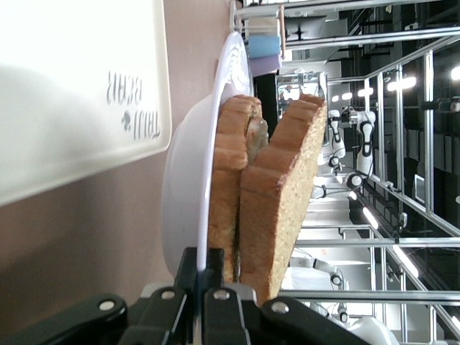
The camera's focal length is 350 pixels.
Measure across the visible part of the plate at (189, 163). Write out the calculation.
Physical size ≈ 13.3 cm
Edge pixels: (170, 272), (235, 31)
Size in pixels = √((235 − 170)² + (272 − 31)²) = 250 px
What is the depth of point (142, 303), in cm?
12.0
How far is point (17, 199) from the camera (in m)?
0.197
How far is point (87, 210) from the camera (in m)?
0.270
